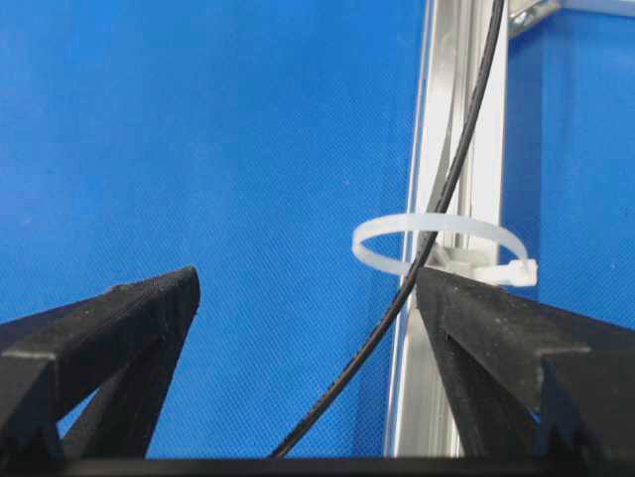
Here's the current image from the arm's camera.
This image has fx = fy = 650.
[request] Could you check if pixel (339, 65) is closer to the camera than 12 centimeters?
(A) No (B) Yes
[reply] (A)
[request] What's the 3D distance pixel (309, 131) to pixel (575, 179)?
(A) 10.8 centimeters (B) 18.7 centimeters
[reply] (A)
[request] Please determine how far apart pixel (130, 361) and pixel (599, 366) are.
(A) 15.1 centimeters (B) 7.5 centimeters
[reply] (B)
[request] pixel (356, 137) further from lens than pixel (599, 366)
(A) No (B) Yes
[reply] (B)
